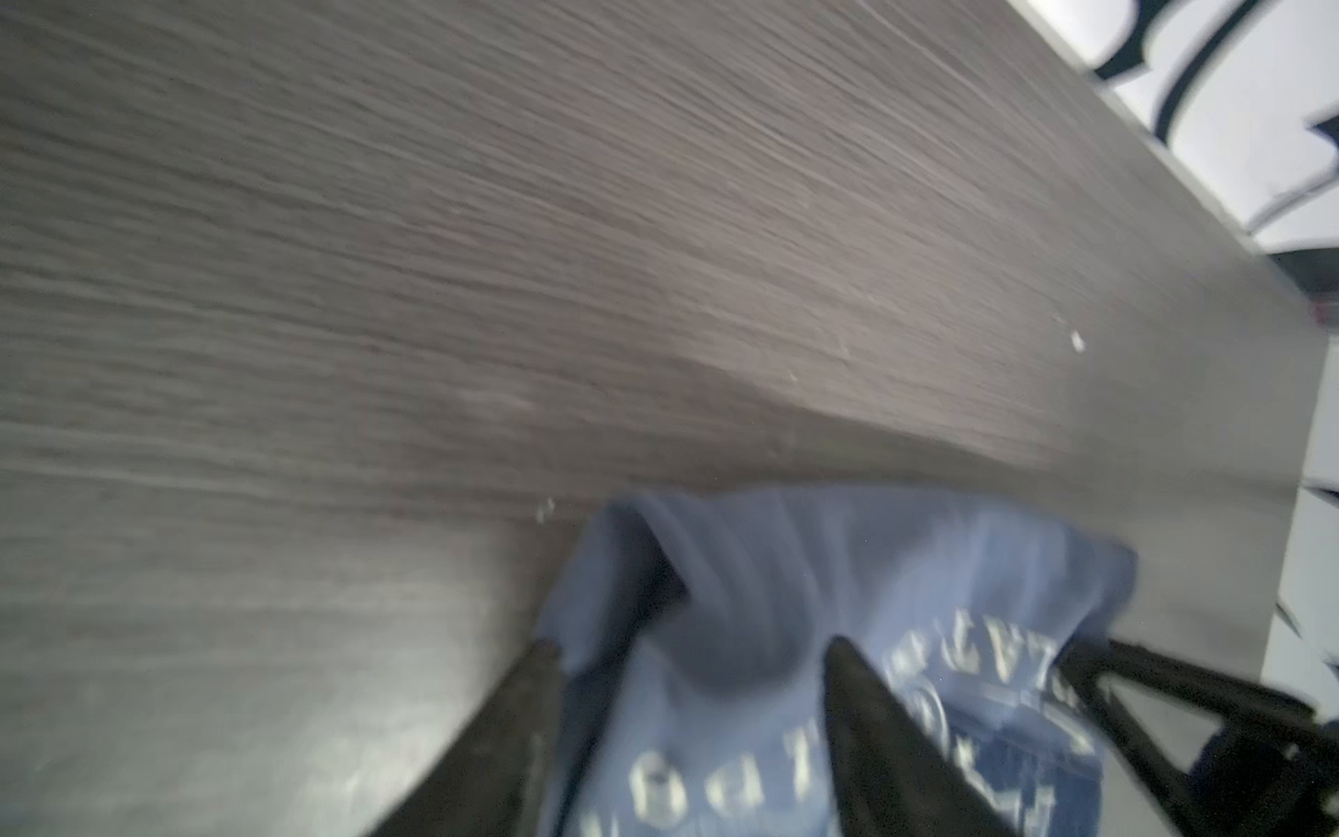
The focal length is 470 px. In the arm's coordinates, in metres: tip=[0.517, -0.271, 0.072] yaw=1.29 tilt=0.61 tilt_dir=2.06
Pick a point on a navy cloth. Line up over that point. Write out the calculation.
Navy cloth: pixel (964, 614)
Going straight down, the gripper lands at: (603, 580)
Offset right in the picture ≈ 0.126 m
Offset up in the picture ≈ -0.025 m
Picture right, in the arm's axes = (cos(yaw), sin(yaw)) = (cos(1.29), sin(1.29)) = (0.277, 0.961)
Picture up, in the arm's axes = (-sin(yaw), cos(yaw)) = (-0.961, 0.277)
Move = offset right · picture right + offset up · picture up = 0.126 · (0.277, 0.961) + (-0.025) · (-0.961, 0.277) = (0.059, 0.114) m
Target = tip + move = (0.517, -0.271) + (0.059, 0.114) = (0.576, -0.157) m
Length of the move = √(0.059² + 0.114²) = 0.128 m
Lined up before moving (within 0.02 m)? 0.128 ≥ 0.02, so no
